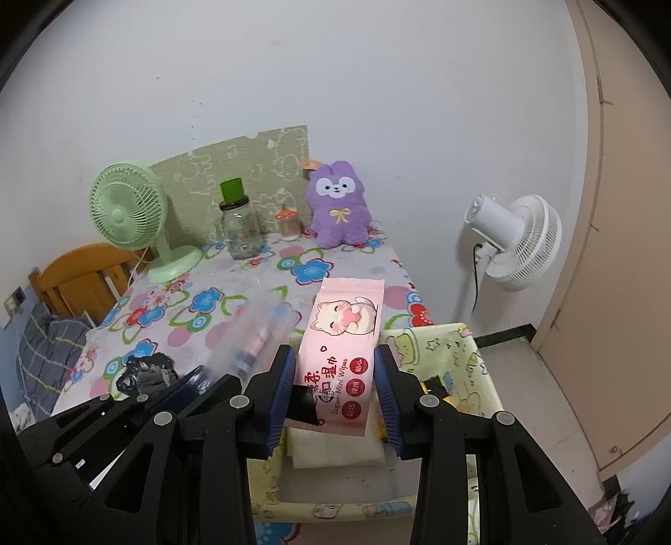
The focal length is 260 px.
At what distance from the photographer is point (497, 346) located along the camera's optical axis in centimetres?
111.5

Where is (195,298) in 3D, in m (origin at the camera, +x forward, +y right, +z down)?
(0.472, -0.281, 0.023)

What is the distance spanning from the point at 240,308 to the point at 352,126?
50.3 cm

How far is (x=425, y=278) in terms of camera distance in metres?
0.832

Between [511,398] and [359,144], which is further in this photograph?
[511,398]

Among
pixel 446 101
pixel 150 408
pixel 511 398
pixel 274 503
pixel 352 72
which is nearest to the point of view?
pixel 150 408

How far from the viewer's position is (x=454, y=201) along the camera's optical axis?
2.240 ft

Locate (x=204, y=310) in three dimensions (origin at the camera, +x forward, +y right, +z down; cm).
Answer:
(43.6, -24.0, 4.3)

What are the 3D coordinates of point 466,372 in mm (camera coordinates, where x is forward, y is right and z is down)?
(194, 116, 74)

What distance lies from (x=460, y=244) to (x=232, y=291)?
694 mm

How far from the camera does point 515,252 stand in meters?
0.537

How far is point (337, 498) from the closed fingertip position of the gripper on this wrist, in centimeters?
16.0

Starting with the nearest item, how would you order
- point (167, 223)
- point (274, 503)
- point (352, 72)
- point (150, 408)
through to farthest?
point (150, 408) < point (274, 503) < point (352, 72) < point (167, 223)

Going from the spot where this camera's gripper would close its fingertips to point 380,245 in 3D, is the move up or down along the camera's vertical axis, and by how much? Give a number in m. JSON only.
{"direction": "up", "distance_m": 0.130}

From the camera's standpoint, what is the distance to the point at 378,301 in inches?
5.54

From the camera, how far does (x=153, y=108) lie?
442 mm

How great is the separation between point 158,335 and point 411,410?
0.469 m

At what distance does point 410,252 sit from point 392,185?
0.222 metres

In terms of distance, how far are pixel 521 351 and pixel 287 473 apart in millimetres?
1352

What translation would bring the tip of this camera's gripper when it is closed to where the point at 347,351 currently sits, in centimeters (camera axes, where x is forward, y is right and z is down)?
(-0.9, 0.5, -0.6)

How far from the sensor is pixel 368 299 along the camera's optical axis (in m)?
0.142

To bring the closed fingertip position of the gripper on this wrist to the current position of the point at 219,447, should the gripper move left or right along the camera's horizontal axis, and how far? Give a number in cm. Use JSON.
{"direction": "left", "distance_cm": 3.2}

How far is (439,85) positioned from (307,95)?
1.152 feet

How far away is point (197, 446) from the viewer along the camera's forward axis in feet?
0.198

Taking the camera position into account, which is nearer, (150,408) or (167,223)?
(150,408)

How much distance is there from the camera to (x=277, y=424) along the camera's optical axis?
0.253 feet

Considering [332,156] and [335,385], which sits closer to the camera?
[335,385]
